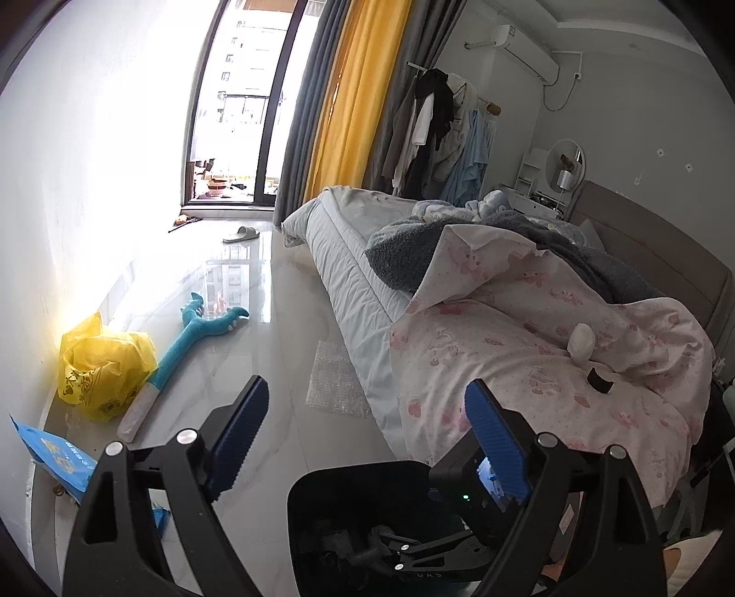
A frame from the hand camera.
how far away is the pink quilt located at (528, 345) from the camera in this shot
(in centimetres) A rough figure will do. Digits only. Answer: 39
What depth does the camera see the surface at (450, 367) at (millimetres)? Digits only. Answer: 376
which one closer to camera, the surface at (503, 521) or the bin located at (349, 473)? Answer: surface at (503, 521)
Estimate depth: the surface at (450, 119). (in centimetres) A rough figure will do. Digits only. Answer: 163
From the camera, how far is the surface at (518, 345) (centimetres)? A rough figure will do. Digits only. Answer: 38
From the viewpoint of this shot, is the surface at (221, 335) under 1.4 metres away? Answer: Yes
